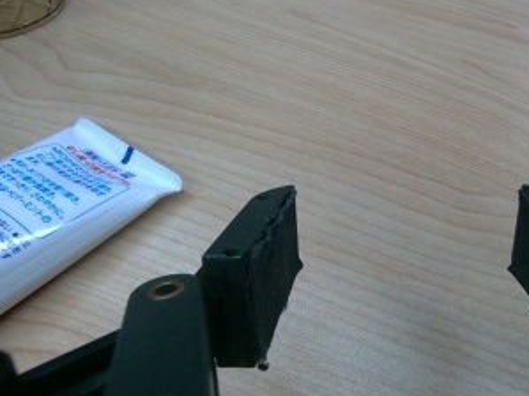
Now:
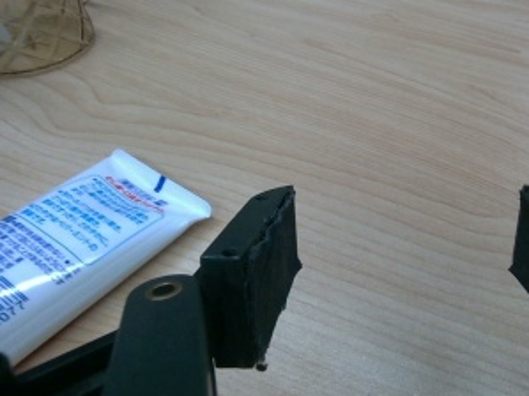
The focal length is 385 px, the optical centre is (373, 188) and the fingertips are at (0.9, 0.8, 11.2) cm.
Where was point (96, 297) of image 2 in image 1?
[52, 274]
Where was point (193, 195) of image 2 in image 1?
[163, 167]
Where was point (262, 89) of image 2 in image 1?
[243, 59]
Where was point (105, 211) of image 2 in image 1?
[63, 181]
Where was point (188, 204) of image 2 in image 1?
[157, 176]
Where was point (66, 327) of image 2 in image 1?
[18, 305]
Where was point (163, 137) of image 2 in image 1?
[134, 107]
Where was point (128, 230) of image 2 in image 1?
[87, 202]
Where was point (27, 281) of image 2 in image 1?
out of view
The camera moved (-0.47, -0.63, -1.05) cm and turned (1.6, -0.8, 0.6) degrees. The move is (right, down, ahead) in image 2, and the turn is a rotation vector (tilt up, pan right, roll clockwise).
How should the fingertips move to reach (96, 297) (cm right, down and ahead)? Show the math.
Same point in image 1: (52, 274)
Lens distortion: small
With the camera's turn undone = (52, 274) rotated by (-1.6, 0.8, -0.6) degrees = (60, 288)
Parallax in x = 60 - 96 = -36 px
Pixels from centre = 60 - 373 = -313 px
Depth = (focal length · move right - pixels from centre · move ahead) / parallax = (385 · (-0.47) - (-313) · (-1.05)) / (-36) = (-180.95 - 328.65) / (-36) = -509.6 / (-36) = 14.2 cm
Right of the camera = (x - centre x) · depth / focal length = (96 - 373) · 14.2 / 385 = -10.2 cm
Down from the camera = (y - centre y) · depth / focal length = (297 - 188) · 14.2 / 385 = 4.0 cm
Offset = (right, down, depth) - fingertips = (-10.2, 4.0, 14.2) - (0.9, 0.8, 11.2) = (-11.1, 3.2, 3.0) cm
Between the fingers? no
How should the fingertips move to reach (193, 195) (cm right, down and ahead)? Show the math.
Same point in image 1: (163, 167)
Lens distortion: small
With the camera's turn undone = (163, 167) rotated by (-1.6, 0.8, -0.6) degrees = (170, 180)
Parallax in x = 170 - 193 = -23 px
Pixels from centre = 170 - 373 = -203 px
Depth = (focal length · move right - pixels from centre · move ahead) / parallax = (385 · (-0.47) - (-203) · (-1.05)) / (-23) = (-180.95 - 213.15) / (-23) = -394.1 / (-23) = 17.1 cm
Right of the camera = (x - centre x) · depth / focal length = (193 - 373) · 17.1 / 385 = -8.0 cm
Down from the camera = (y - centre y) · depth / focal length = (195 - 188) · 17.1 / 385 = 0.3 cm
Offset = (right, down, depth) - fingertips = (-8.0, 0.3, 17.1) - (0.9, 0.8, 11.2) = (-8.9, -0.5, 5.9) cm
Between the fingers? no
